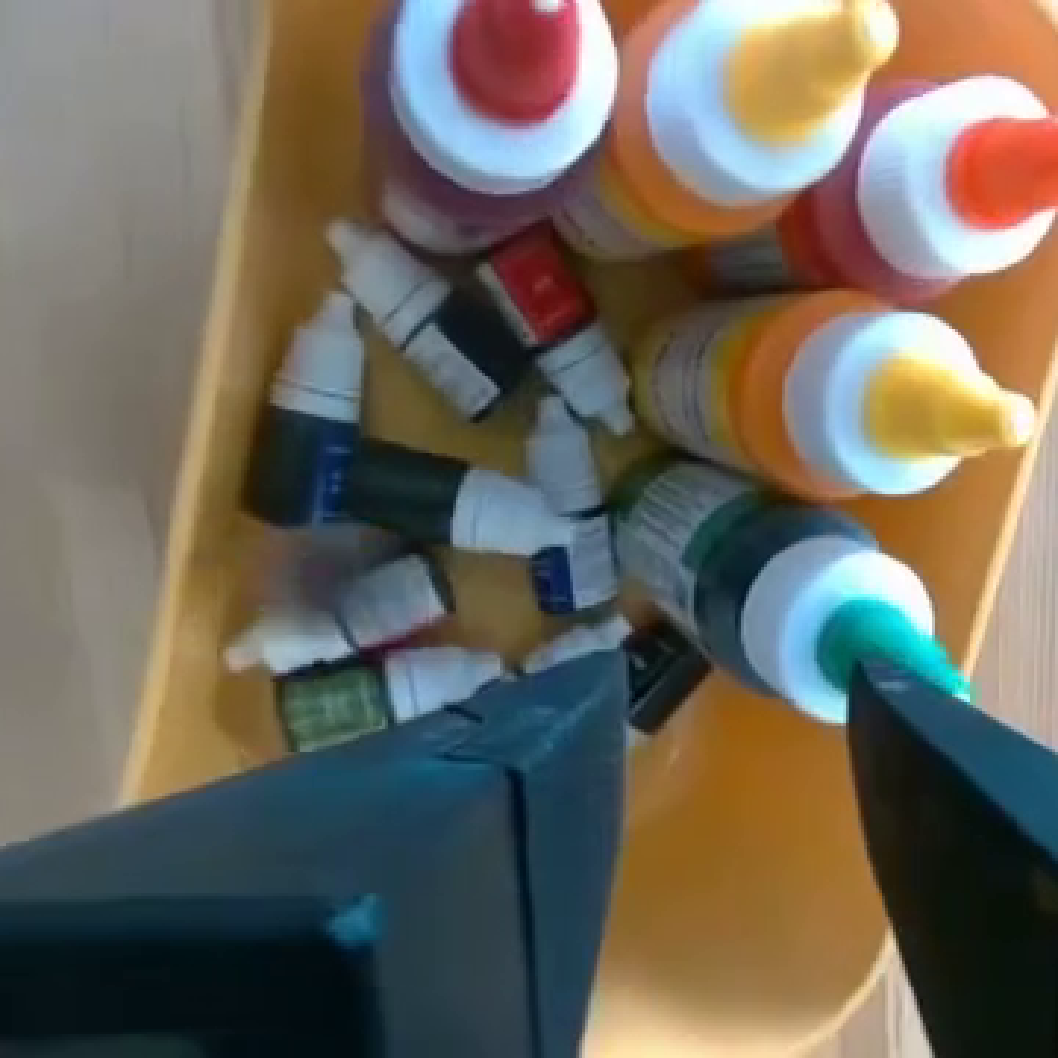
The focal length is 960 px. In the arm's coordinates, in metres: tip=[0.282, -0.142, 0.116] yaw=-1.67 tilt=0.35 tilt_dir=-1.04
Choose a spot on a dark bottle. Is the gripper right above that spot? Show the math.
Dark bottle: at (794, 601)
Spot straight below the gripper: (581, 554)
Gap right in the image ≈ 0.018 m
Gap up in the image ≈ 0.004 m
Image right, in the arm's axes = (cos(yaw), sin(yaw)) = (cos(-1.67), sin(-1.67)) = (-0.099, -0.995)
Image up, in the arm's axes = (-sin(yaw), cos(yaw)) = (0.995, -0.099)
Move = gap right × image right + gap up × image up = 0.018 × (-0.099, -0.995) + 0.004 × (0.995, -0.099) = (0.002, -0.018) m
Target = tip + move = (0.282, -0.142) + (0.002, -0.018) = (0.284, -0.160) m
Distance to move = √(0.002² + (-0.018)²) = 0.018 m
Lined up (within 0.02 m)? 0.018 < 0.02, so yes
